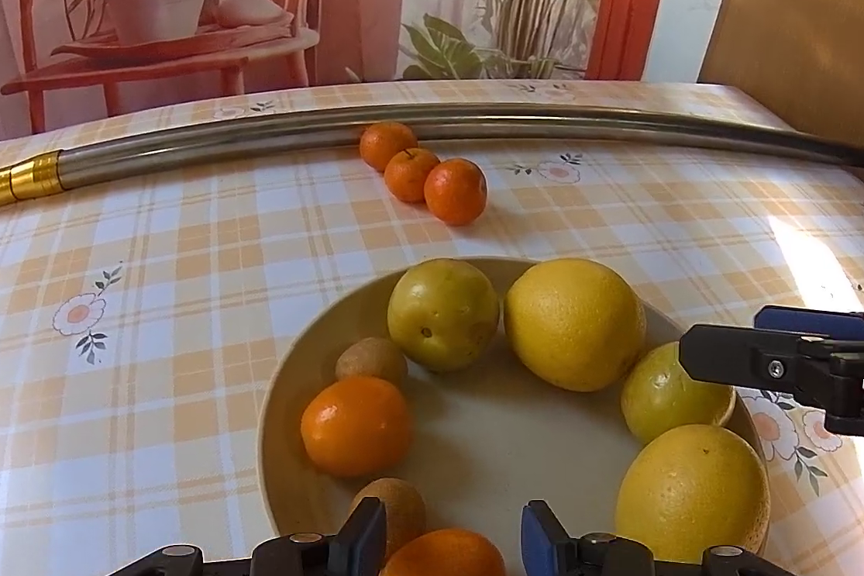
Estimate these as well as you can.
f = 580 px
To bring the yellow fruit located at [575, 324] into the middle of the view after focusing on the orange located at [359, 425], should I tell the operator to pan right or left?
Answer:
Right
After a vertical flip (top swapped with bottom), which half of the image would the yellow fruit located at [575, 324] be in, left or right?
Answer:
Right
